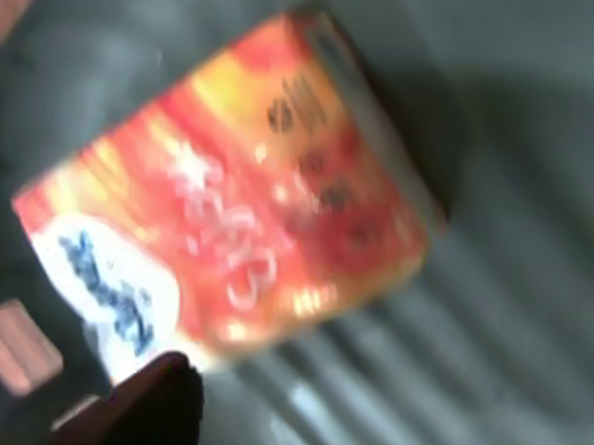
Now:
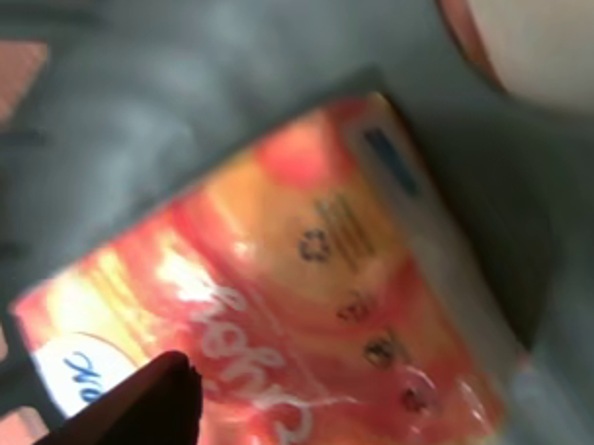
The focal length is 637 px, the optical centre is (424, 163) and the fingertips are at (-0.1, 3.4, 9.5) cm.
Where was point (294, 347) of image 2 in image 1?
[263, 202]
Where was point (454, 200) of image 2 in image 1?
[387, 103]
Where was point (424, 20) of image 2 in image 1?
out of view
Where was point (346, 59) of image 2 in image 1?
out of view
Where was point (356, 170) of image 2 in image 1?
[312, 59]
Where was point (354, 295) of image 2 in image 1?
[312, 155]
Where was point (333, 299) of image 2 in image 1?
[295, 159]
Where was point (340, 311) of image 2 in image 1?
[302, 168]
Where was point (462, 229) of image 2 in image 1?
[393, 120]
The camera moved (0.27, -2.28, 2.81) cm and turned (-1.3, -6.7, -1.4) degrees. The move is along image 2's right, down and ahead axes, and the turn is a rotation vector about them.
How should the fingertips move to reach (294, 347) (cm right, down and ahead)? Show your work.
Same point in image 1: (263, 202)
Lens distortion: small
Corrected for the turn = (263, 202) rotated by (1.3, 6.7, 1.4) degrees = (340, 184)
Parallax in y = 184 - 347 = -163 px
Pixels from centre = 184 - 163 = 21 px
Depth = (focal length × move down - pixels from centre × move ahead) / parallax = (637 × (-2.28) - 21 × 2.81) / (-163) = (-1452.36 - 59.01) / (-163) = -1511.37 / (-163) = 9.3 cm
Right of the camera = (x - centre x) × depth / focal length = (294 - 424) × 9.3 / 637 = -1.9 cm
Down from the camera = (y - centre y) × depth / focal length = (347 - 163) × 9.3 / 637 = 2.7 cm
Offset = (right, down, depth) - fingertips = (-1.9, 2.7, 9.3) - (-0.1, 3.4, 9.5) = (-1.8, -0.7, -0.2) cm
Would closing now pinch that exact spot? yes
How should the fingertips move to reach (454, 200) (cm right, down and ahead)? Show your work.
Same point in image 1: (387, 103)
Lens distortion: small
Corrected for the turn = (387, 103) rotated by (1.3, 6.7, 1.4) degrees = (463, 88)
Parallax in y = 88 - 200 = -112 px
Pixels from centre = 88 - 163 = -75 px
Depth = (focal length × move down - pixels from centre × move ahead) / parallax = (637 × (-2.28) - (-75) × 2.81) / (-112) = (-1452.36 - (-210.75)) / (-112) = -1241.61 / (-112) = 11.1 cm
Right of the camera = (x - centre x) × depth / focal length = (454 - 424) × 11.1 / 637 = 0.5 cm
Down from the camera = (y - centre y) × depth / focal length = (200 - 163) × 11.1 / 637 = 0.6 cm
Offset = (right, down, depth) - fingertips = (0.5, 0.6, 11.1) - (-0.1, 3.4, 9.5) = (0.6, -2.8, 1.6) cm
Would closing now pinch that exact spot? no
